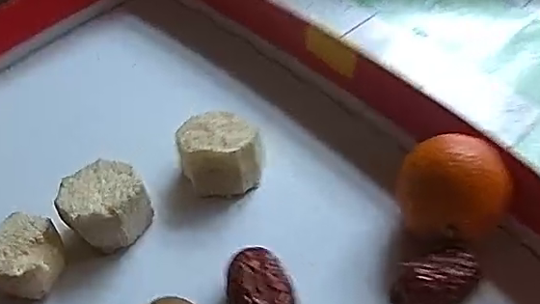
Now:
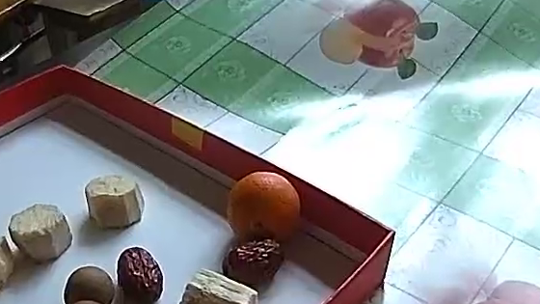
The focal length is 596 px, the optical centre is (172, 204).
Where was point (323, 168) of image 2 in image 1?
[515, 115]
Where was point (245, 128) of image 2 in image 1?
[402, 40]
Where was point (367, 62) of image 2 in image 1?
out of view
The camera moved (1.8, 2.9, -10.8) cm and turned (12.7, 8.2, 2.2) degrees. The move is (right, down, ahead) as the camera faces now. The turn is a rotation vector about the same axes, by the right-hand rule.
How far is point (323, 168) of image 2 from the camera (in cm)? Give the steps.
Same point in image 1: (515, 115)
Lens distortion: too large to triangulate
Estimated depth ≈ 33.6 cm
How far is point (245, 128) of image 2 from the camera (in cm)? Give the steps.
Same point in image 1: (402, 40)
Lens distortion: too large to triangulate
Estimated depth ≈ 37.6 cm
